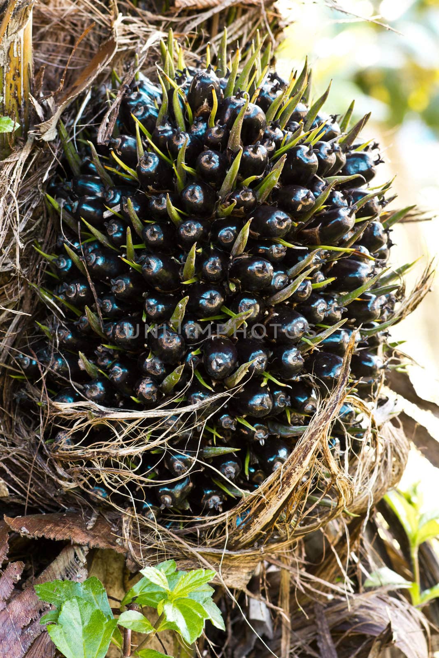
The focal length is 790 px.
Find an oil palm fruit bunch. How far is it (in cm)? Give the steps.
Location: (218, 269)
Endpoints: (191, 513), (254, 42)
Size in pixels = sqrt((254 - 191)^2 + (513 - 42)^2) = 475 px
Actual size ≈ 39.8 cm
Depth = focal length * actual size / size in pixels = 790 * 39.8 / 475 = 66.2 cm
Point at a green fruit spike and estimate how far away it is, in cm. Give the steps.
Location: (69, 149)
Endpoints: (59, 119), (79, 175)
Size in pixels = sqrt((79 - 59)^2 + (175 - 119)^2) = 59 px
Actual size ≈ 5.5 cm
Depth = focal length * actual size / size in pixels = 790 * 5.5 / 59 = 73.6 cm
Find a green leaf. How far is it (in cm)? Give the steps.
Location: (404, 514)
Endpoints: (392, 490), (415, 542)
Size in pixels = sqrt((415 - 392)^2 + (542 - 490)^2) = 57 px
Actual size ≈ 6.4 cm
Depth = focal length * actual size / size in pixels = 790 * 6.4 / 57 = 88.7 cm
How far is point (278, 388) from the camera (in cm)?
66.7
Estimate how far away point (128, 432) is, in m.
0.65
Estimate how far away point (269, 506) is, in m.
0.65
